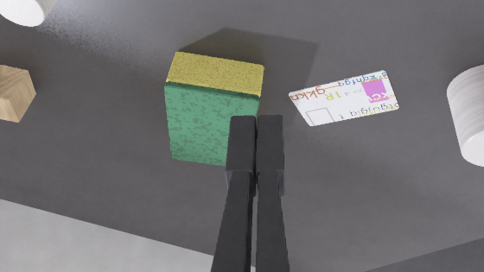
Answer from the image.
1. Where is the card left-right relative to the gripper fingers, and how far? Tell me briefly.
That's 7.0 centimeters right.
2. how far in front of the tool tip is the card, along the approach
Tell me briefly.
Approx. 14.6 centimeters.
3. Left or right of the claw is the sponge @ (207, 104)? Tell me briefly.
Left for the sponge @ (207, 104).
